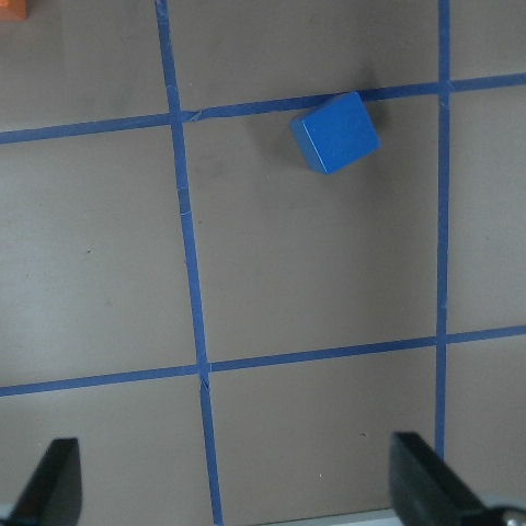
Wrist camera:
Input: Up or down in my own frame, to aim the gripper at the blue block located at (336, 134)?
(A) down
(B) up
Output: B
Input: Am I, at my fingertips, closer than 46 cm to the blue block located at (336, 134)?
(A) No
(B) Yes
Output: B
